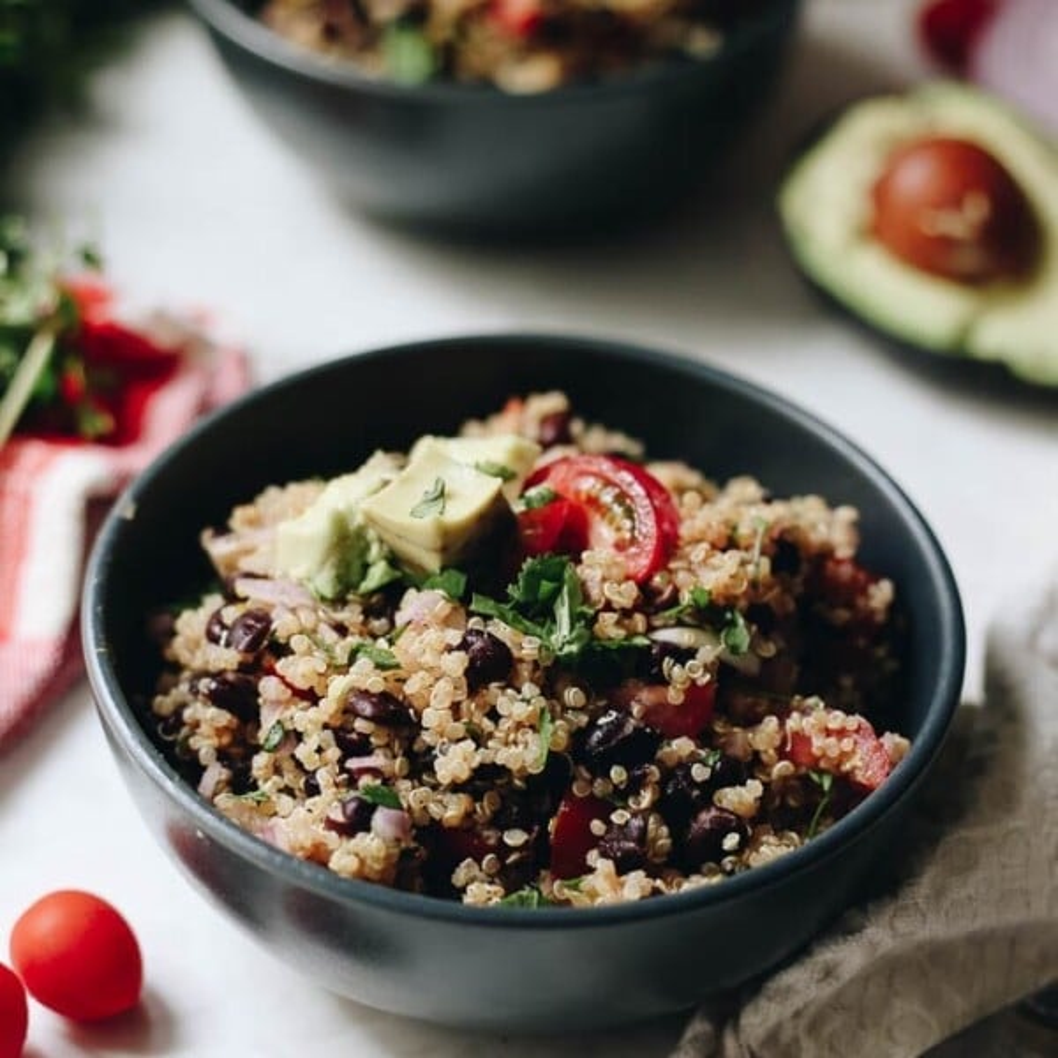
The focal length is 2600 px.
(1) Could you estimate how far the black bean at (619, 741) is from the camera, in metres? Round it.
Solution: 0.45 m
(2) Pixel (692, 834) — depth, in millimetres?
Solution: 450 mm
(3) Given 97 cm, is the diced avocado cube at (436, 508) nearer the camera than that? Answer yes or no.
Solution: yes
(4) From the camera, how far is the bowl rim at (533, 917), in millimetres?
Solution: 426 mm
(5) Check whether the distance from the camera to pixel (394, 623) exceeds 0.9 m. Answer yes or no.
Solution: no
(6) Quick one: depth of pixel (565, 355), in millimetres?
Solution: 552 mm
